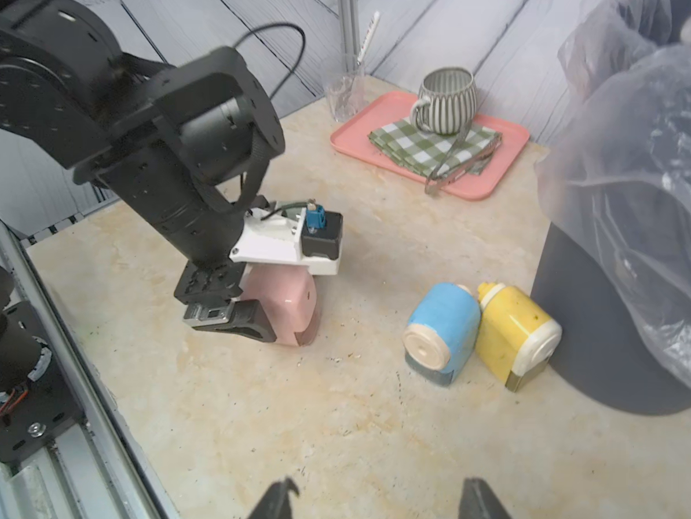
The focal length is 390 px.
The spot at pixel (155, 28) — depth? Looks like 65.1 cm.
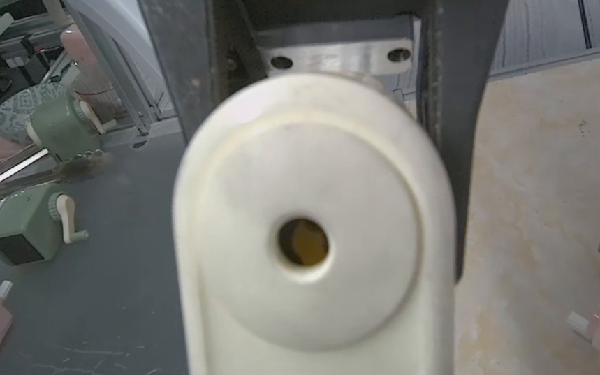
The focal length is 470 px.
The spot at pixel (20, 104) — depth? Looks like 73.5 cm.
